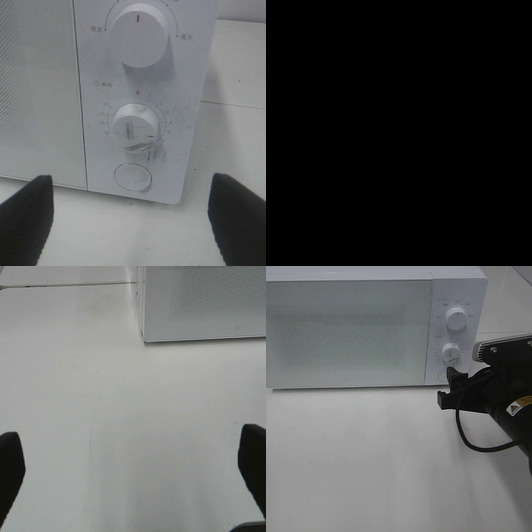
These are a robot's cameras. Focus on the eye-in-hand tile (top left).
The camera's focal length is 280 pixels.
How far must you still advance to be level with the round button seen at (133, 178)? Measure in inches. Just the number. 4.8
